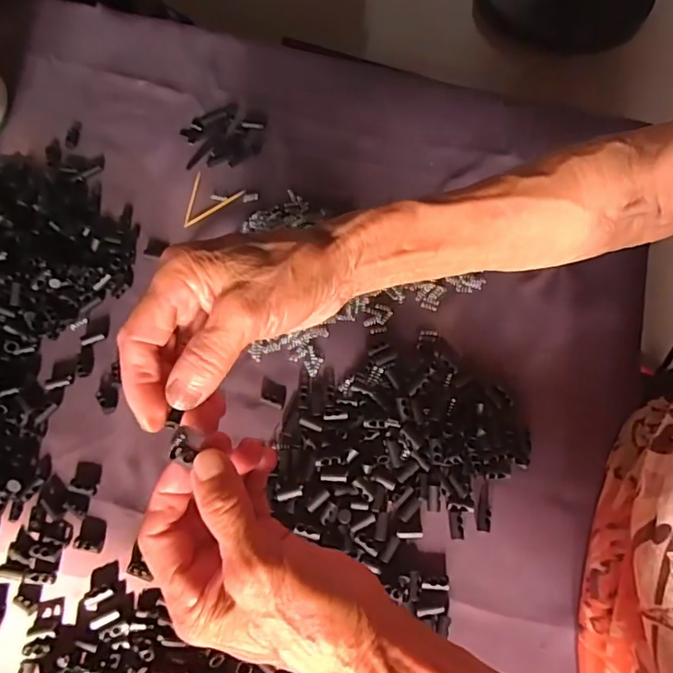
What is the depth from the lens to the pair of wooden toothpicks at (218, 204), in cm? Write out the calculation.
Edge pixels: (183, 227), (246, 190)
Real size across the line of sight ≈ 6.5 cm
Apparent size = √((246 − 183)² + (227 − 190)²) = 73 px
Focal length ≈ 520 px
Distance = focal length × real size / apparent size = 520 × 6.5 / 73 = 46.3 cm
